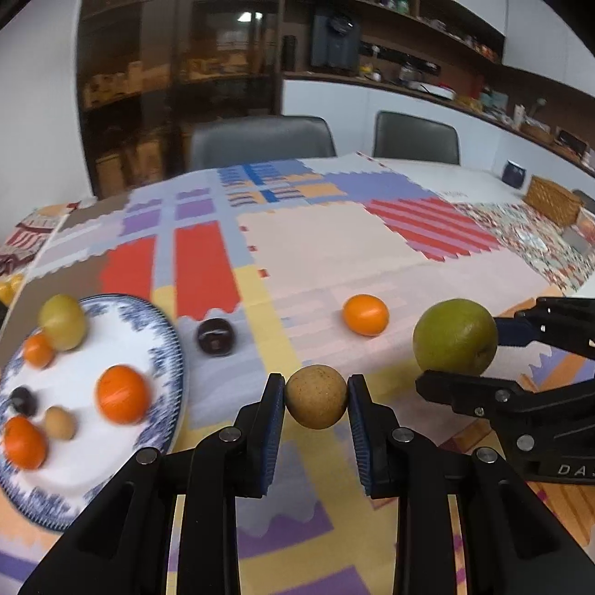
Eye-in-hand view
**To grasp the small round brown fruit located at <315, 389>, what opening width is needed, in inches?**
1.0

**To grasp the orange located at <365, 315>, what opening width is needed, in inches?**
1.4

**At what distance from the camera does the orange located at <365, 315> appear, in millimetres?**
210

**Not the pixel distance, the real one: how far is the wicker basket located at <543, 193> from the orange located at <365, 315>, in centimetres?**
79.4

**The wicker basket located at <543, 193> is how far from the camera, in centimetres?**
56.1

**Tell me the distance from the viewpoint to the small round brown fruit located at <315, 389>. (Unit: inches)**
4.3

